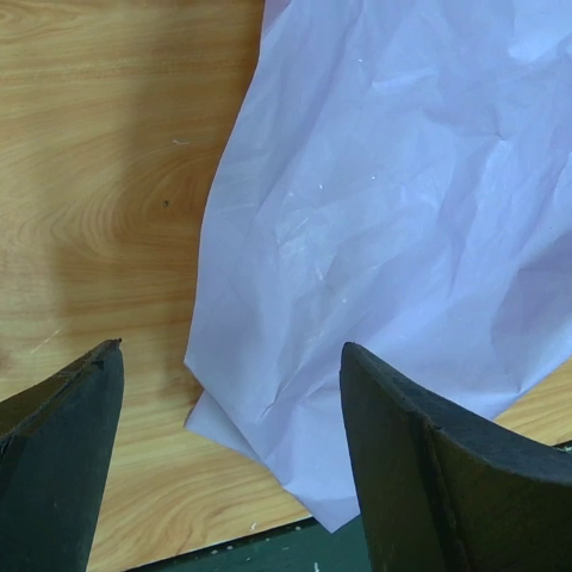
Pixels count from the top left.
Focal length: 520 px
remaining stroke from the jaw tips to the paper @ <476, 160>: 3.5 in
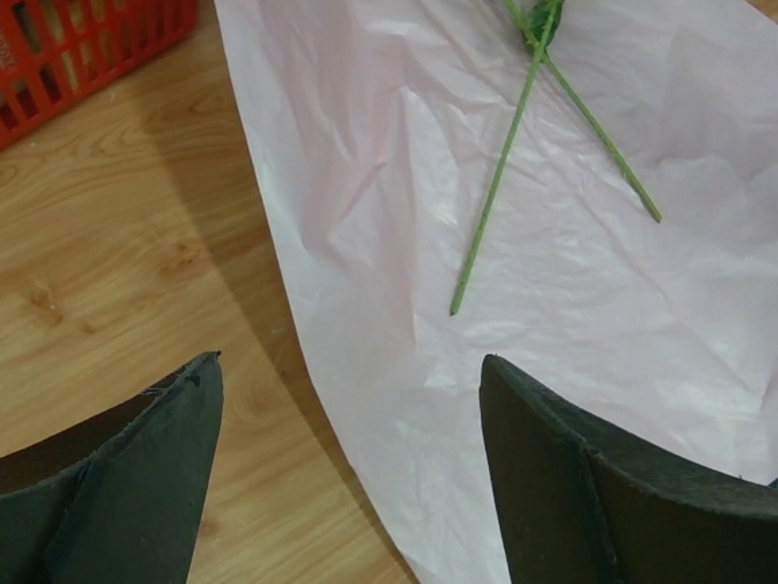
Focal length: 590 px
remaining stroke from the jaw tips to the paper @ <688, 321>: 6.8 in
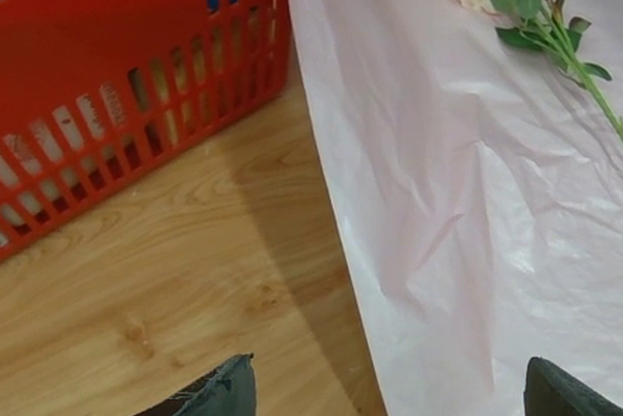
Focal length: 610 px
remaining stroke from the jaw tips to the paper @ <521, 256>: 8.9 in
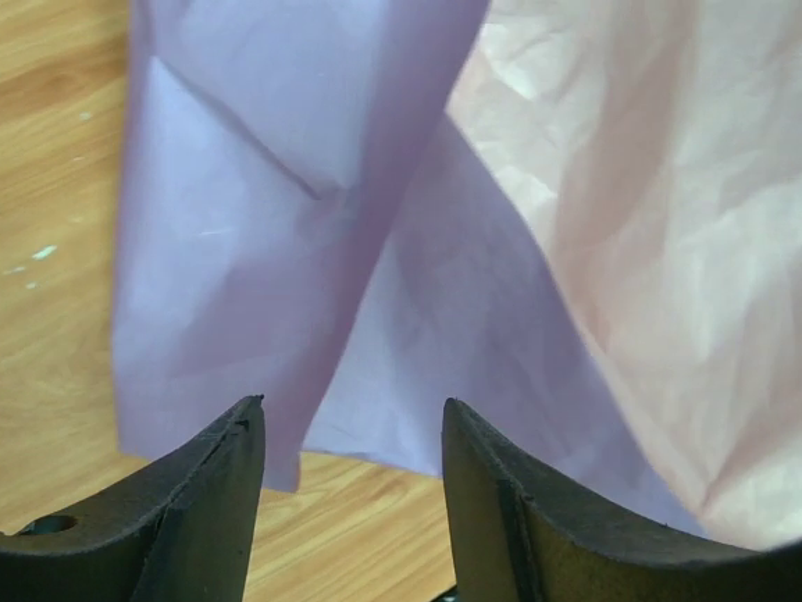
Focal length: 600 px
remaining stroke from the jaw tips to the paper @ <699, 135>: 7.2 in
